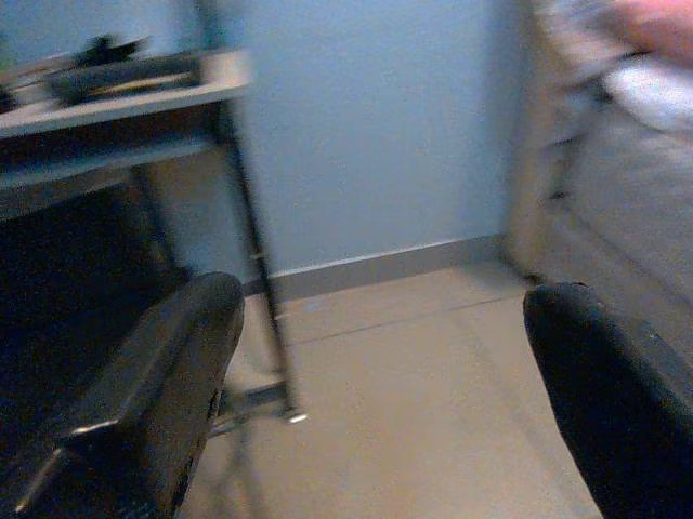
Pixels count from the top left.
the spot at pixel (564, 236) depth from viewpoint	1008 mm
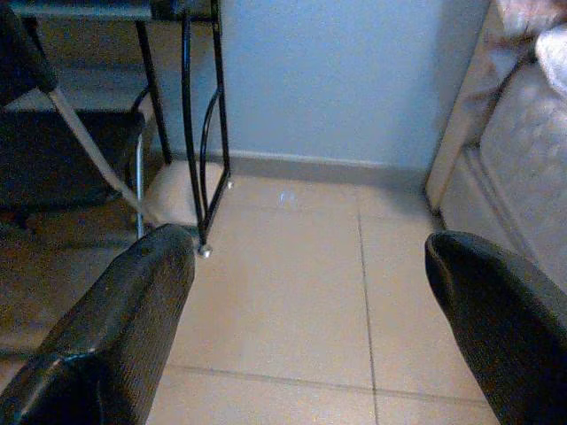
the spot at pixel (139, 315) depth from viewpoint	66 mm
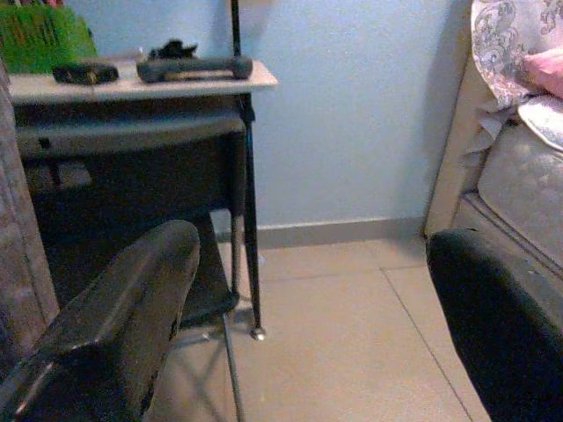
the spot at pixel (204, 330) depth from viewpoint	1012 mm
